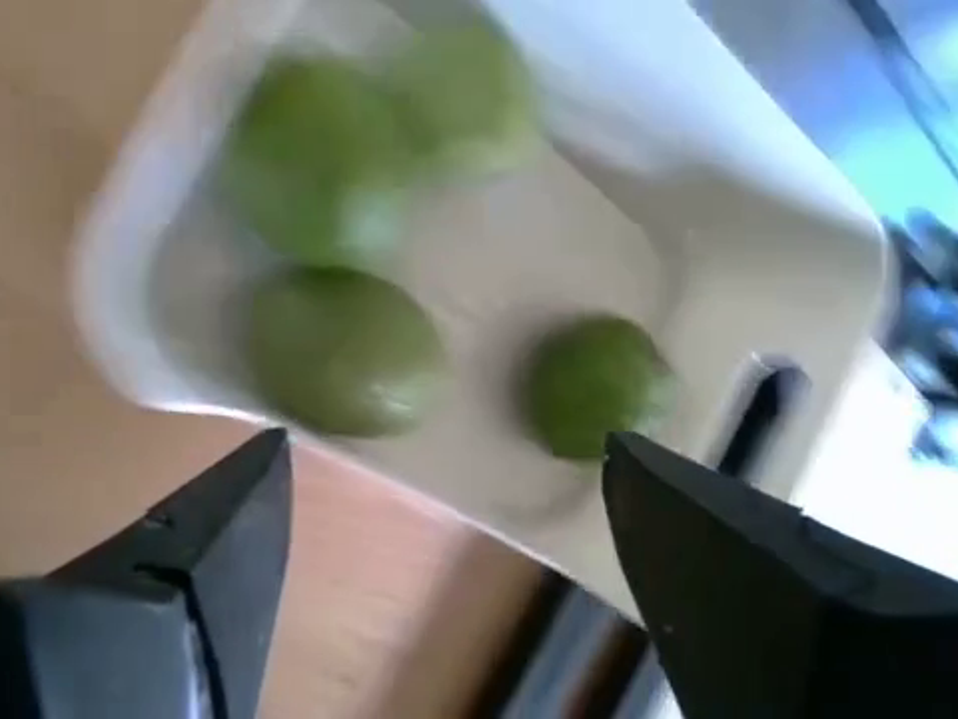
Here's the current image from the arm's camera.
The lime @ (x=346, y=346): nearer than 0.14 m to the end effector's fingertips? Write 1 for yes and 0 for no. 1
